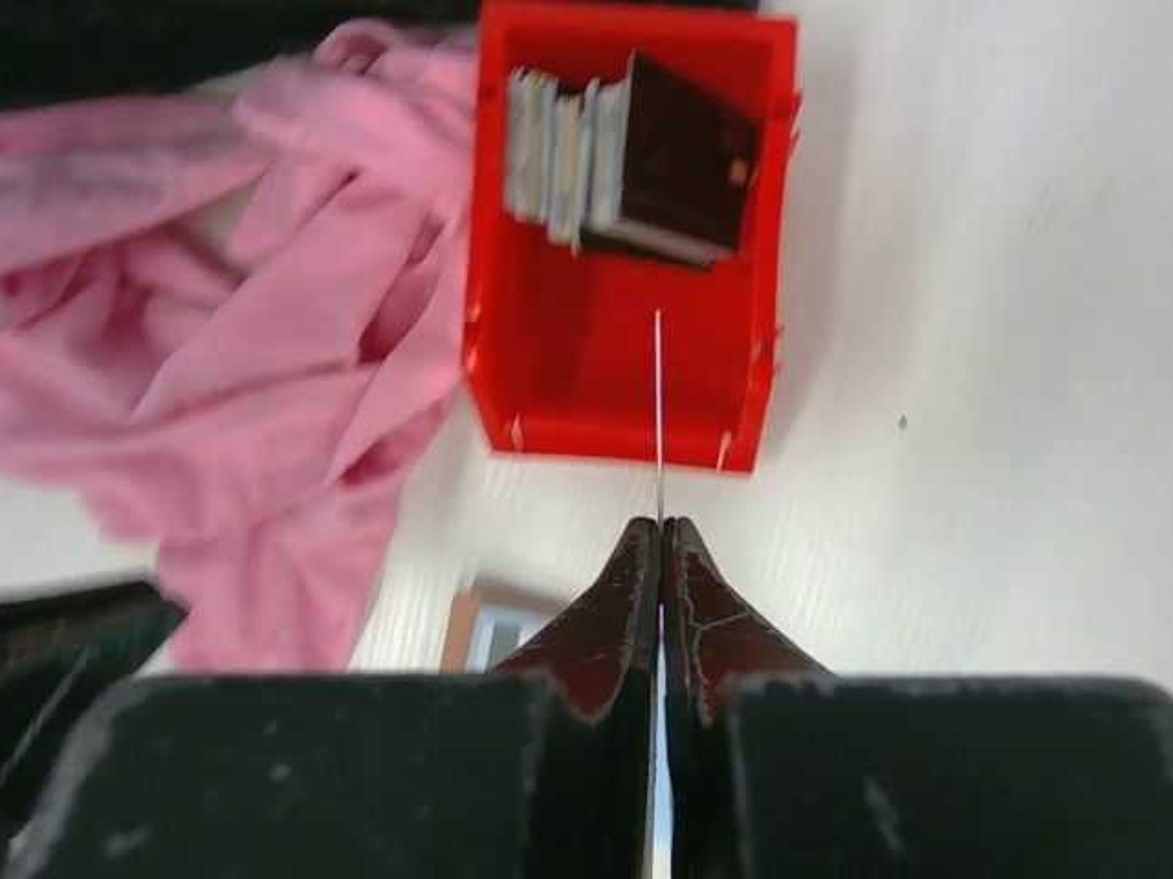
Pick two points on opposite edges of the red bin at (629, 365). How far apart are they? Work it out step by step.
Real span: about 11.9 cm
Edges: (473, 221), (782, 247)
Span in the image = sqrt((782 - 473)^2 + (247 - 221)^2) = 310 px
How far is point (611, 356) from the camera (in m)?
0.377
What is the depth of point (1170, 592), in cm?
37.9
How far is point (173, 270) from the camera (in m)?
0.365
